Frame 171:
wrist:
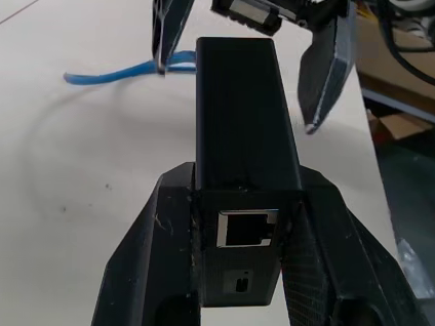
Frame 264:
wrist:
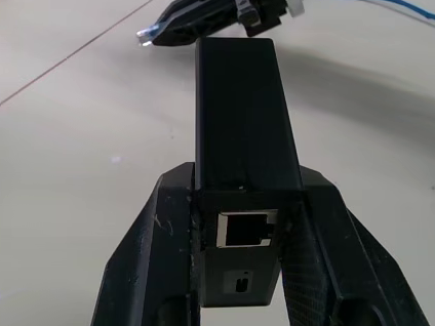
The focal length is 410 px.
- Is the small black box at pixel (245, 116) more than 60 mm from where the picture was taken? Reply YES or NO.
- YES.
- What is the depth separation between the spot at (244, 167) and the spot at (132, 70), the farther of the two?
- Approximately 227 mm.
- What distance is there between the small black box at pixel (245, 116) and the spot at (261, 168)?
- Approximately 15 mm.
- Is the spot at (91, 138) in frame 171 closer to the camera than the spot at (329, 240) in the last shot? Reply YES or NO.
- NO.
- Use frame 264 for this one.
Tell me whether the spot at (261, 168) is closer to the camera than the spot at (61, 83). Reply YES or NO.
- YES.
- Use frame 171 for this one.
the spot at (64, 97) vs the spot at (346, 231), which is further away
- The spot at (64, 97).
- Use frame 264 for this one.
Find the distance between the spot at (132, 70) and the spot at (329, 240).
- Approximately 265 mm.
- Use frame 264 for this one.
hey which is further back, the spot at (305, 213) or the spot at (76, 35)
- The spot at (76, 35).
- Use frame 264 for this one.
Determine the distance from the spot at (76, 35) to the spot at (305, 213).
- Approximately 328 mm.
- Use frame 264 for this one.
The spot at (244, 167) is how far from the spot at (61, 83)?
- Approximately 253 mm.
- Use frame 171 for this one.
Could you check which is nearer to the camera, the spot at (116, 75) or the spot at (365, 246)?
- The spot at (365, 246).
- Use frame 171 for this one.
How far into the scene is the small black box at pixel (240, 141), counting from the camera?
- Approximately 84 mm.
